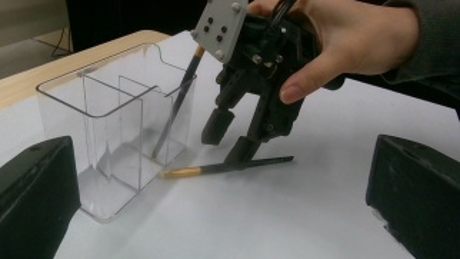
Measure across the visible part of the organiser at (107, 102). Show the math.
Real span ≈ 11.2 cm
Opposite edges: (98, 62), (155, 177)
Span in the image = √((155 − 98)² + (177 − 62)²) = 128 px
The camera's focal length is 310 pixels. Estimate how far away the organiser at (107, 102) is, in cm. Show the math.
Depth = focal length × real span / span in the image = 310 × 11.2 / 128 = 27.1 cm
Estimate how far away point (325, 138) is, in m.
0.378
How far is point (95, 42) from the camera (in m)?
1.376
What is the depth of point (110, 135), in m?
0.200
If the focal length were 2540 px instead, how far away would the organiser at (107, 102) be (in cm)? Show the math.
Depth = focal length × real span / span in the image = 2540 × 11.2 / 128 = 222.2 cm
